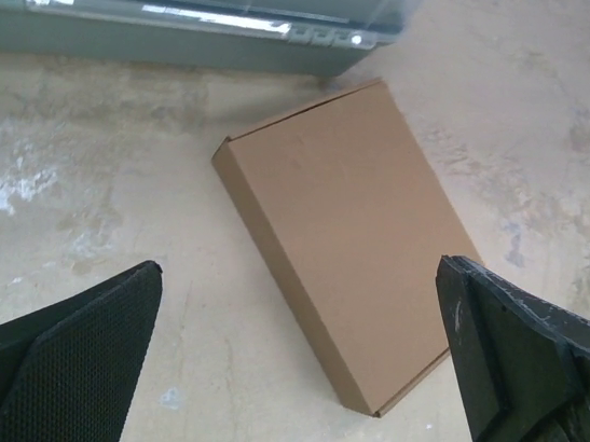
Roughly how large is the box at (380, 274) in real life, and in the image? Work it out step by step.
True size ≈ 25.9 cm
Endpoints: (292, 111), (431, 368)
Size in pixels = √((431 − 292)² + (368 − 111)²) = 292 px
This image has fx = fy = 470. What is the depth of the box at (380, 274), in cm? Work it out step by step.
Distance = focal length × true size / size in pixels = 470 × 25.9 / 292 = 41.7 cm
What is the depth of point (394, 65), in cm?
57.2
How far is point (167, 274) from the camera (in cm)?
39.5
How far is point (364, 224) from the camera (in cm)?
42.0
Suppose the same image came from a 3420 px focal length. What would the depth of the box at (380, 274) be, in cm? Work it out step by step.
Distance = focal length × true size / size in pixels = 3420 × 25.9 / 292 = 303.3 cm
